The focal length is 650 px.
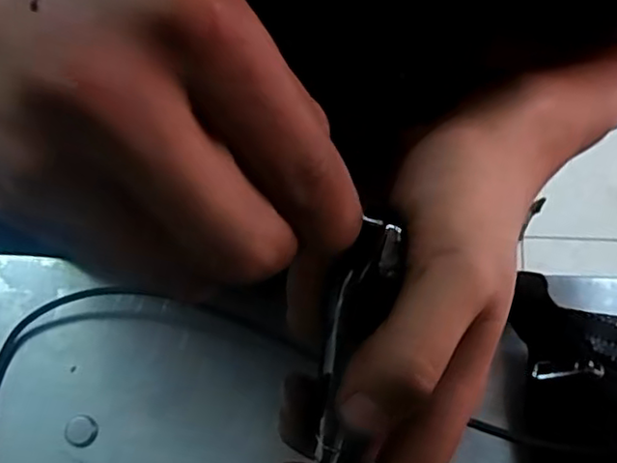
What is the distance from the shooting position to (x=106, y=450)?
41.5cm

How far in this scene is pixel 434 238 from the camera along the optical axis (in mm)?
174

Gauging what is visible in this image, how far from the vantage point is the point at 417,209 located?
0.599 feet

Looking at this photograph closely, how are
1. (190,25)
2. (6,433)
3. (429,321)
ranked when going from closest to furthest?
(190,25), (429,321), (6,433)

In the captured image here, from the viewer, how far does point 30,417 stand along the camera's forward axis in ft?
1.40

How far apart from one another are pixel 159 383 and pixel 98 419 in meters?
0.04

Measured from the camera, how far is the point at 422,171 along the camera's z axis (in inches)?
7.61

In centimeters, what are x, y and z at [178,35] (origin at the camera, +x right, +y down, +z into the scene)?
(-2.4, -3.7, 13.1)

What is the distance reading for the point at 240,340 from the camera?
0.43 metres

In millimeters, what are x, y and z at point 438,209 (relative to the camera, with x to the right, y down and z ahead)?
(37, -6, 178)

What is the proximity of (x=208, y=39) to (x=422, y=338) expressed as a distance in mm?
86

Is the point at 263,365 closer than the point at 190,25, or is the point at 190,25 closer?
the point at 190,25

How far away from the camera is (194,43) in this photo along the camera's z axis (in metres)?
0.13

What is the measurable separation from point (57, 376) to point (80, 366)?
16mm

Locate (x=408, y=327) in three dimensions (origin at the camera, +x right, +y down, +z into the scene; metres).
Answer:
(0.027, 0.025, 0.166)

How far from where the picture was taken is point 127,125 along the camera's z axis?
0.13m

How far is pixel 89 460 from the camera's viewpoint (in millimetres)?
412

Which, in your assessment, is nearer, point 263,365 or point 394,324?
point 394,324

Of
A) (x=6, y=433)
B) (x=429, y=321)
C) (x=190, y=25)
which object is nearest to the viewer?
(x=190, y=25)

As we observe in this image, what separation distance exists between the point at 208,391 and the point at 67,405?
0.09m

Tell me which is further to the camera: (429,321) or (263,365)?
(263,365)

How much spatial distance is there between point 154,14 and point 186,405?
0.34 meters

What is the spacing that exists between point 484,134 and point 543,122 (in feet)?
0.09
